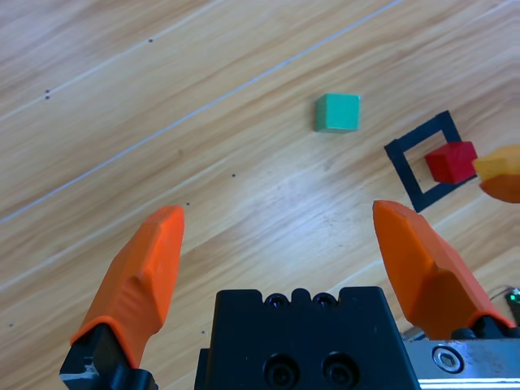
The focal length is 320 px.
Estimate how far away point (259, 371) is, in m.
0.062
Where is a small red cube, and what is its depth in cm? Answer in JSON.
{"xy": [450, 162], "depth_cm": 38.6}
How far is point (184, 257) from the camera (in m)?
0.400
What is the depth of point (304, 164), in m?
0.408
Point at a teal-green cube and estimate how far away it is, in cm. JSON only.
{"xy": [336, 109], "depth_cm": 36.5}
